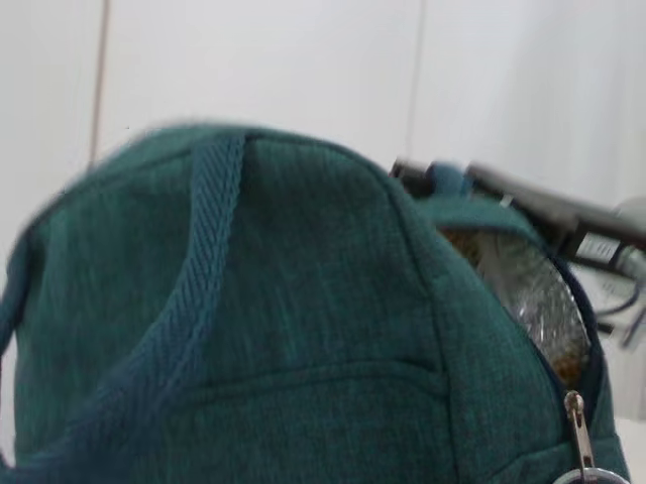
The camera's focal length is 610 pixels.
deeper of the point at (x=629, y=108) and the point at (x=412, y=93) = The point at (x=629, y=108)
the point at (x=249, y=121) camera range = 51 cm
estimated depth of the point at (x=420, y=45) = 69 cm
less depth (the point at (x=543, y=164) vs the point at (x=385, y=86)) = The point at (x=385, y=86)
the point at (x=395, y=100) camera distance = 66 cm
